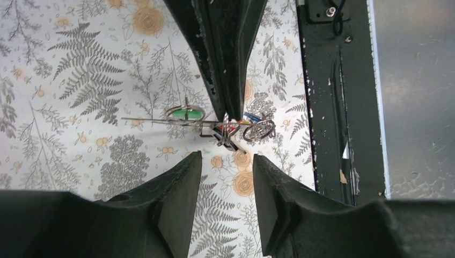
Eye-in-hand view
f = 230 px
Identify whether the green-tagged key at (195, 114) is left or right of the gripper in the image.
Left
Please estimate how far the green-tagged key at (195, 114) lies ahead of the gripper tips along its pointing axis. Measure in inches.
~6.6 in
